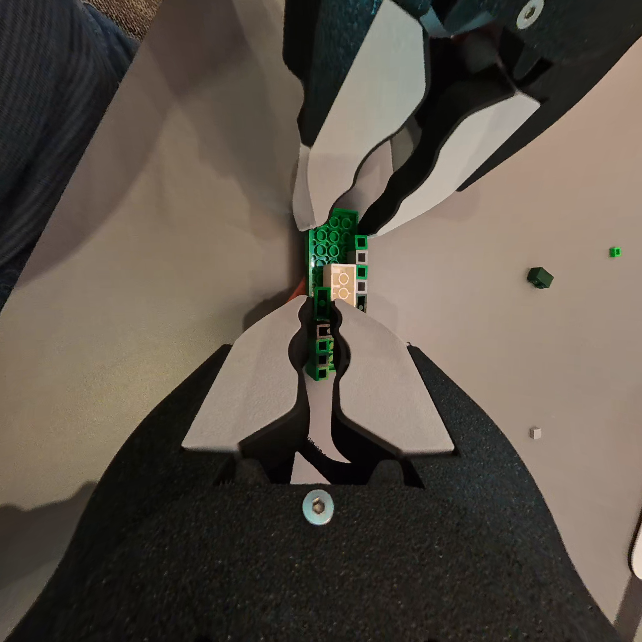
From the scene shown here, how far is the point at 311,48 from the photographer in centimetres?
7.1

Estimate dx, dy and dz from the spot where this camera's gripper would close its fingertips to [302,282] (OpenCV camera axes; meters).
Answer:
(-0.012, -0.014, 0.019)

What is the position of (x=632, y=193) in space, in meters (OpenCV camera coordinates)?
(0.283, -0.116, 0.244)

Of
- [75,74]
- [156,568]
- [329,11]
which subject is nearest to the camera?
[156,568]

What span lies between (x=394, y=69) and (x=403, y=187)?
53 millimetres

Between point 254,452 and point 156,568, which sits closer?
point 156,568

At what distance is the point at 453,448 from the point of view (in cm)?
6.4

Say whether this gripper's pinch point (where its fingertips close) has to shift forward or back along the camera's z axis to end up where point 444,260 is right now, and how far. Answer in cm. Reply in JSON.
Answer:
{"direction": "forward", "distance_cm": 5.1}

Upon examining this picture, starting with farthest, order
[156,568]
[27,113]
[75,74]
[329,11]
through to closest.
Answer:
[75,74] → [27,113] → [329,11] → [156,568]

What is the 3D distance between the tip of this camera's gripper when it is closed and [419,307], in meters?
0.09

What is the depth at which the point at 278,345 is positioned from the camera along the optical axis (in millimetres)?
94

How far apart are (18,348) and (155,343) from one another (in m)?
0.06

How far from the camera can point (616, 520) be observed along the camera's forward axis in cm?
26.9

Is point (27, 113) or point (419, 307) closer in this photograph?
point (27, 113)

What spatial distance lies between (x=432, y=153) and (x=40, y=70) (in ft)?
0.58

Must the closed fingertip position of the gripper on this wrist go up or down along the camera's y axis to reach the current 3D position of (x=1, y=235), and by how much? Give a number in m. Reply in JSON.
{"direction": "up", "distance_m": 0.031}

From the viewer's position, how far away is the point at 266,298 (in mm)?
161

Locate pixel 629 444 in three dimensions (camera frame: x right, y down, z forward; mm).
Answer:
(306, 122, 267)

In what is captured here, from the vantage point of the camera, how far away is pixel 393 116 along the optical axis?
89mm

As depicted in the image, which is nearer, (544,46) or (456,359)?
(544,46)

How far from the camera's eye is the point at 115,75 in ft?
0.58

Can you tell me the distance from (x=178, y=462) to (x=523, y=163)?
28.4cm

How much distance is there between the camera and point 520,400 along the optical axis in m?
0.22

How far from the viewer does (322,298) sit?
143 millimetres

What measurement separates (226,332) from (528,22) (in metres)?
0.16

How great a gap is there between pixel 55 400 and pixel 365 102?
18.9 cm

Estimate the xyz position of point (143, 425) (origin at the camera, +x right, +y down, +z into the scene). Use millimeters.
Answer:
(-45, 26, 68)
